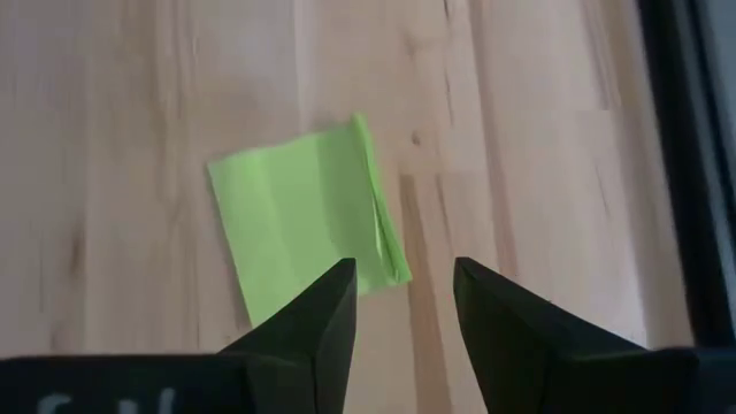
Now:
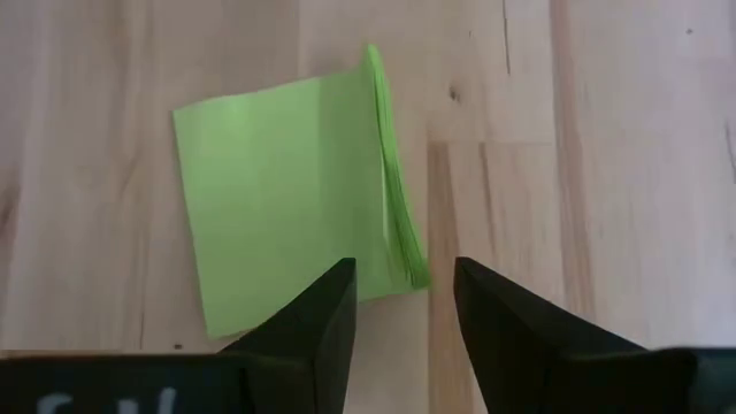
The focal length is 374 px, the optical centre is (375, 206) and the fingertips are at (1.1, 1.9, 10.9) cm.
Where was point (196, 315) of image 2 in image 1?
[241, 316]
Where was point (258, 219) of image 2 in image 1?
[280, 240]
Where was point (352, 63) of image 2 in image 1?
[340, 121]
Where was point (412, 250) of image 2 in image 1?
[396, 254]
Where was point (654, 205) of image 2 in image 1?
[555, 213]
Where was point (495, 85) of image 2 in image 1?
[443, 133]
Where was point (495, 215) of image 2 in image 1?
[450, 225]
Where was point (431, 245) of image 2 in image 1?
[407, 248]
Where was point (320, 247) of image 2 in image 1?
[328, 257]
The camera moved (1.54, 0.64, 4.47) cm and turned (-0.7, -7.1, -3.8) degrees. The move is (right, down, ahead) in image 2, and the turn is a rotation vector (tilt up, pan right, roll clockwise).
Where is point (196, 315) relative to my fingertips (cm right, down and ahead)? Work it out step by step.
Match in image 1: (241, 316)
Lens distortion: small
Corrected for the turn = (241, 316) rotated by (0.7, 7.1, 3.8) degrees = (285, 300)
Shift in x = 285 − 196 = 89 px
Pixels from centre = 285 − 375 = -90 px
Depth = (focal length × move right − pixels from centre × move ahead) / shift = (374 × 1.54 − (-90) × 4.47) / 89 = (575.96 − (-402.3)) / 89 = 978.26 / 89 = 11.0 cm
Right of the camera = (x − centre x) × depth / focal length = (196 − 375) × 11.0 / 374 = -5.3 cm
Down from the camera = (y − centre y) × depth / focal length = (315 − 206) × 11.0 / 374 = 3.2 cm
Offset = (right, down, depth) − fingertips = (-5.3, 3.2, 11.0) − (1.1, 1.9, 10.9) = (-6.4, 1.3, 0.1) cm
Would closing now pinch that exact spot? no
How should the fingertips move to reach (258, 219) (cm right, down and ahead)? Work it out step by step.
Match in image 1: (280, 240)
Lens distortion: small
Corrected for the turn = (280, 240) rotated by (0.7, 7.1, 3.8) degrees = (326, 230)
Shift in x = 326 − 258 = 68 px
Pixels from centre = 326 − 375 = -49 px
Depth = (focal length × move right − pixels from centre × move ahead) / shift = (374 × 1.54 − (-49) × 4.47) / 68 = (575.96 − (-219.03)) / 68 = 794.99 / 68 = 11.7 cm
Right of the camera = (x − centre x) × depth / focal length = (258 − 375) × 11.7 / 374 = -3.7 cm
Down from the camera = (y − centre y) × depth / focal length = (219 − 206) × 11.7 / 374 = 0.4 cm
Offset = (right, down, depth) − fingertips = (-3.7, 0.4, 11.7) − (1.1, 1.9, 10.9) = (-4.8, -1.5, 0.8) cm
Would closing now pinch that exact spot? maybe
